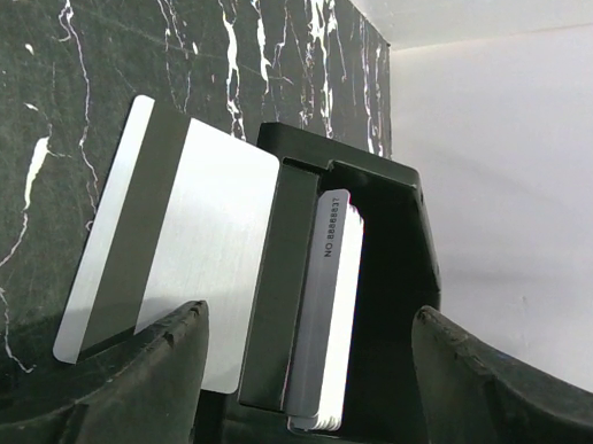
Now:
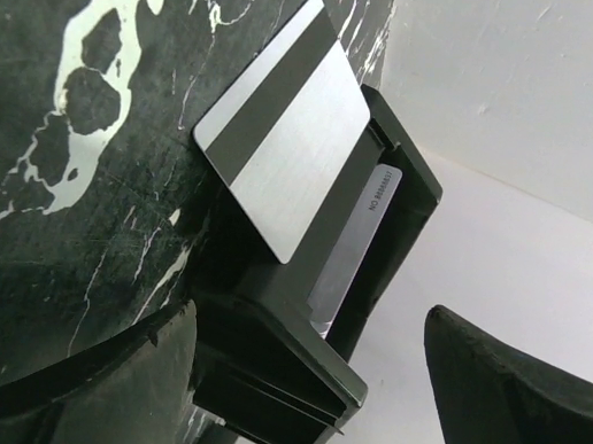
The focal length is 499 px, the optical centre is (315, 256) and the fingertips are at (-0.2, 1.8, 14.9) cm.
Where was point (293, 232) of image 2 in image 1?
[229, 354]
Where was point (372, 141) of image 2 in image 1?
[299, 176]
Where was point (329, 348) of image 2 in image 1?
[327, 439]
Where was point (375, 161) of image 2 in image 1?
[313, 194]
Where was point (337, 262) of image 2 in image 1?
[308, 337]
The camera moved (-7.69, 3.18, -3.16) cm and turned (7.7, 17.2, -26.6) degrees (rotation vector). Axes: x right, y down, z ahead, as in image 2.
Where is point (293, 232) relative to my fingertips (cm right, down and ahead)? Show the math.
In image 1: (229, 354)
Lens distortion: small
With the camera's turn undone = (229, 354) rotated by (-7.7, -17.2, 26.6) degrees = (1, 345)
Parallax in x = 1 - 293 = -292 px
Pixels from centre = 1 - 315 = -314 px
Depth = (focal length × move right - pixels from centre × move ahead) / parallax = (499 × (-7.69) - (-314) × (-3.16)) / (-292) = (-3837.31 - 992.24) / (-292) = -4829.55 / (-292) = 16.5 cm
Right of the camera = (x - centre x) × depth / focal length = (293 - 315) × 16.5 / 499 = -0.7 cm
Down from the camera = (y - centre y) × depth / focal length = (232 - 256) × 16.5 / 499 = -0.8 cm
From the fingertips = (right, down, depth) - fingertips = (-0.7, -0.8, 16.5) - (-0.2, 1.8, 14.9) = (-0.5, -2.6, 1.6) cm
If I closed now, would that point be between the fingertips? no
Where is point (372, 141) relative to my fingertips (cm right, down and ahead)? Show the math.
In image 1: (299, 176)
Lens distortion: small
With the camera's turn undone = (299, 176) rotated by (-7.7, -17.2, 26.6) degrees = (174, 206)
Parallax in x = 174 - 372 = -198 px
Pixels from centre = 174 - 315 = -141 px
Depth = (focal length × move right - pixels from centre × move ahead) / parallax = (499 × (-7.69) - (-141) × (-3.16)) / (-198) = (-3837.31 - 445.56) / (-198) = -4282.87 / (-198) = 21.6 cm
Right of the camera = (x - centre x) × depth / focal length = (372 - 315) × 21.6 / 499 = 2.5 cm
Down from the camera = (y - centre y) × depth / focal length = (141 - 256) × 21.6 / 499 = -5.0 cm
From the fingertips = (right, down, depth) - fingertips = (2.5, -5.0, 21.6) - (-0.2, 1.8, 14.9) = (2.7, -6.8, 6.7) cm
If I closed now, would that point be between the fingertips? no
